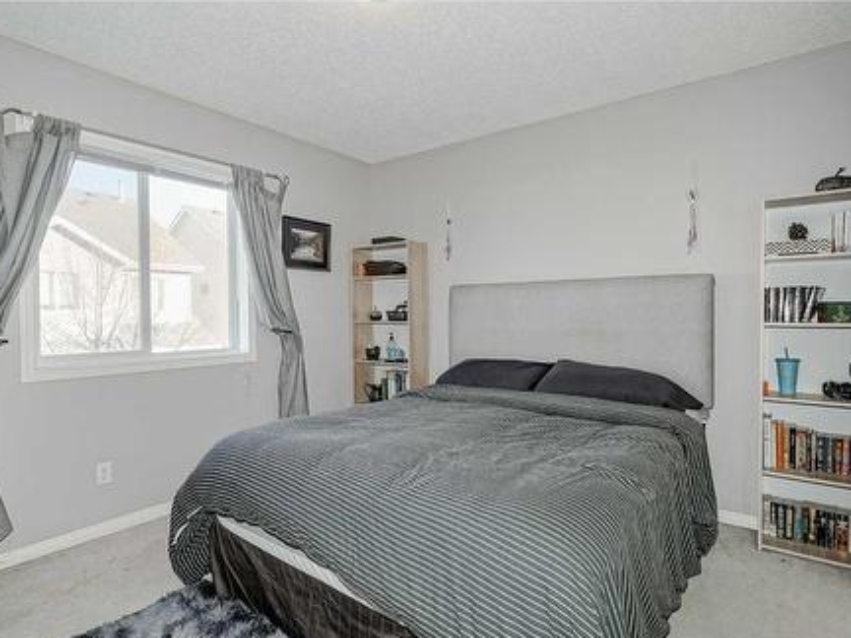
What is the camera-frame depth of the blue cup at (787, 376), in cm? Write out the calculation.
Opposite edges: (787, 357), (787, 396)
Physical span across the view ≈ 19.8 cm
Span in the image = 396 - 357 = 39 px
Focal length ≈ 520 px
Depth = focal length · physical span / span in the image = 520 · 19.8 / 39 = 264.0 cm
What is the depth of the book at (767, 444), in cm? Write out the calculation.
Opposite edges: (768, 412), (768, 470)
Physical span across the view ≈ 29.3 cm
Span in the image = 470 - 412 = 58 px
Depth = focal length · physical span / span in the image = 520 · 29.3 / 58 = 262.7 cm
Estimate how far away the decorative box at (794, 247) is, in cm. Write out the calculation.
Opposite edges: (764, 250), (831, 245)
Physical span across the view ≈ 33.0 cm
Span in the image = √((831 - 764)² + (250 - 245)²) = 67 px
Depth = focal length · physical span / span in the image = 520 · 33.0 / 67 = 256.1 cm
